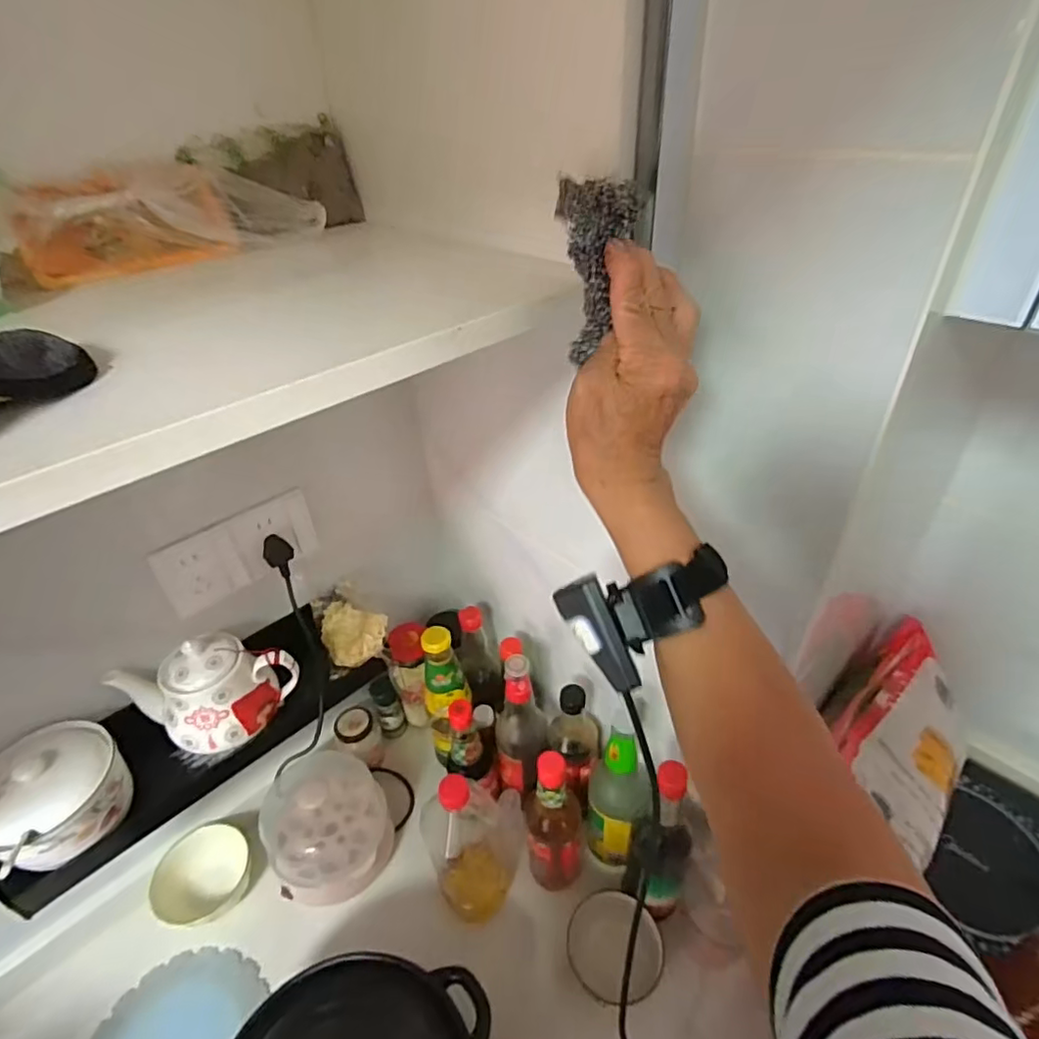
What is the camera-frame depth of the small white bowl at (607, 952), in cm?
64.3
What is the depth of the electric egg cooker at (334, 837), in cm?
75.5
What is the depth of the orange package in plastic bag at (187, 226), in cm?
44.9
